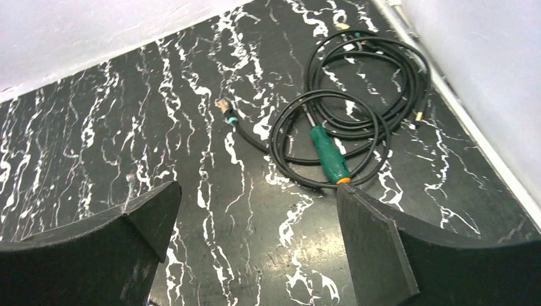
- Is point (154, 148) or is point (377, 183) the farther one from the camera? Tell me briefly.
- I'd go with point (154, 148).
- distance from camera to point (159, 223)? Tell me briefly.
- 12.2 centimetres.
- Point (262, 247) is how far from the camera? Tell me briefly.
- Depth: 33.0 centimetres.
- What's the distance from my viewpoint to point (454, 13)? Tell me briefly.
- Roughly 34.2 centimetres.
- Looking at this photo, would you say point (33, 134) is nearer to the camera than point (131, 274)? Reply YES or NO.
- NO
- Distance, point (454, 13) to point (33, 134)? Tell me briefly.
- 71.1 centimetres or so.
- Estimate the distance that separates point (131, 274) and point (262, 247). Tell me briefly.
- Roughly 24.6 centimetres in a straight line.
